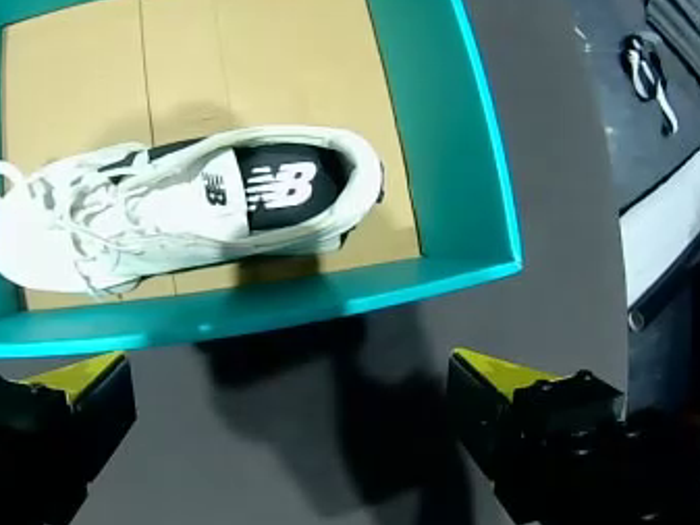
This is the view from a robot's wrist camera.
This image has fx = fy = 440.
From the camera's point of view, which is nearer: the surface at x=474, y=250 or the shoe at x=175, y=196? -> The shoe at x=175, y=196
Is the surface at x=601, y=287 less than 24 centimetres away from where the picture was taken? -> Nope
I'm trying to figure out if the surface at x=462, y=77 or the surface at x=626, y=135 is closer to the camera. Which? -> The surface at x=462, y=77
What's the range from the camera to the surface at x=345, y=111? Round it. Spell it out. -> Thirty-six centimetres
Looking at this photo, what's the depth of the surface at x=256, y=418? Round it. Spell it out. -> Thirty-six centimetres
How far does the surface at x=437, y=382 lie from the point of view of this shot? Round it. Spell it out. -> Forty centimetres
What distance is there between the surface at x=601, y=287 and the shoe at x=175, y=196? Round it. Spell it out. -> Forty-five centimetres
